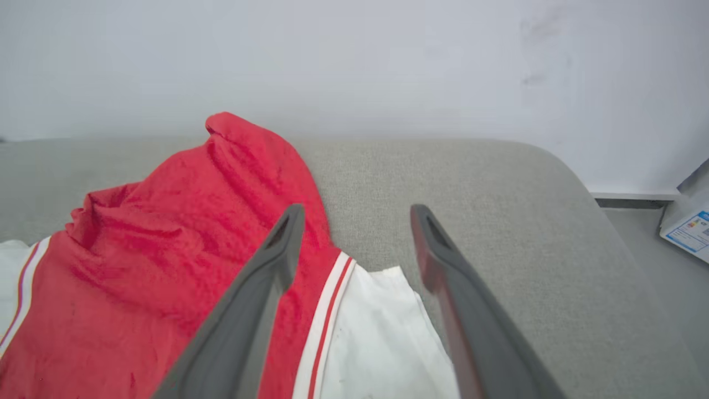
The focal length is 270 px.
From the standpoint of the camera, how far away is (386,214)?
0.982 feet

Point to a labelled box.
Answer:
[686,230]

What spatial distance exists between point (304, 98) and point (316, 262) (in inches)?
16.07

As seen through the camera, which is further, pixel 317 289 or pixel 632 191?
pixel 632 191

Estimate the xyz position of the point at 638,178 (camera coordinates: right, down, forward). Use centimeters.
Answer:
(72.6, -4.7, 65.0)

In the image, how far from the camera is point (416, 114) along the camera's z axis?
56.3cm

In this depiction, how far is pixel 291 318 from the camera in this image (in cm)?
22.4

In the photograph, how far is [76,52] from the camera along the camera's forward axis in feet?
1.664

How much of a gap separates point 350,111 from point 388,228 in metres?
0.355

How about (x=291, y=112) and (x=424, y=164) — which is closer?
(x=424, y=164)

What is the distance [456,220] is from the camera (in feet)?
0.969

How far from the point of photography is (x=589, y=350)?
0.211 metres

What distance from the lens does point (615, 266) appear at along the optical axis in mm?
264

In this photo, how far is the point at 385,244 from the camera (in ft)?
0.896

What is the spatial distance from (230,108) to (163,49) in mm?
155

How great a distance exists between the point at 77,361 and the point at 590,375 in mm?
414

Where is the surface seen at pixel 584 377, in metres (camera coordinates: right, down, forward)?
(0.181, 0.141, 0.198)
